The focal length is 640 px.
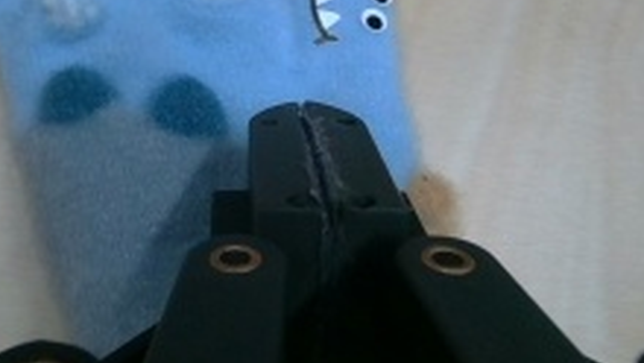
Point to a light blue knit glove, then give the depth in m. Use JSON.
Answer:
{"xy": [168, 16], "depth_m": 0.109}

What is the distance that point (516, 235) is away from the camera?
127mm

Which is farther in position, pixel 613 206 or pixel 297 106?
pixel 613 206

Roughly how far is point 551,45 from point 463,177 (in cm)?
3.9

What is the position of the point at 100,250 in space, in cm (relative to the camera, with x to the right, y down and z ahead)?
(-3.2, 1.0, 9.1)

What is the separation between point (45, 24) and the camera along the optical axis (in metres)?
0.100

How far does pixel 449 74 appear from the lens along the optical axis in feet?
0.444

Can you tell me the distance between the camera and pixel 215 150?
0.099m

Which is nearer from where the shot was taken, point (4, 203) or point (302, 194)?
point (302, 194)

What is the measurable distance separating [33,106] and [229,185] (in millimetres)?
34

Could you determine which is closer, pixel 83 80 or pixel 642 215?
pixel 83 80

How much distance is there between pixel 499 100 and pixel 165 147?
73 millimetres

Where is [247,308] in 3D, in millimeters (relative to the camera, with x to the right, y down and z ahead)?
(-8, 12, 64)

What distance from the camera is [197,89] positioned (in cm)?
10.4

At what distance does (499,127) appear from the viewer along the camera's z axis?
0.134 metres

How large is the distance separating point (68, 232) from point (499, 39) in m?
0.098

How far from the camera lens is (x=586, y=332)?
0.125 m

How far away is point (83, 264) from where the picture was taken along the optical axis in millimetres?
91
